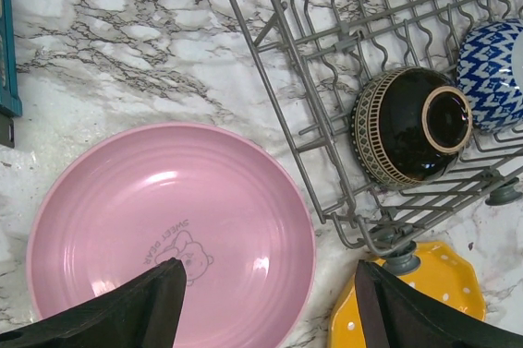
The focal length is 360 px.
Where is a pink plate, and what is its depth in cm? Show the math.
Position in the image: (187, 191)
Opposite edges: (63, 174), (292, 325)
Span in the image = sqrt((292 - 63)^2 + (325 - 174)^2) = 274 px
Real span: about 19.6 cm
Depth = focal length * real span / span in the image = 360 * 19.6 / 274 = 25.8 cm
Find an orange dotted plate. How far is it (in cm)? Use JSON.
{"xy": [443, 277], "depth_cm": 38.8}
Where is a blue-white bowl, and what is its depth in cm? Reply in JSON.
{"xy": [511, 65], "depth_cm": 33.6}
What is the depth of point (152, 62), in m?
0.273
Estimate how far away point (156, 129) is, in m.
0.245
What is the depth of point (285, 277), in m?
0.305
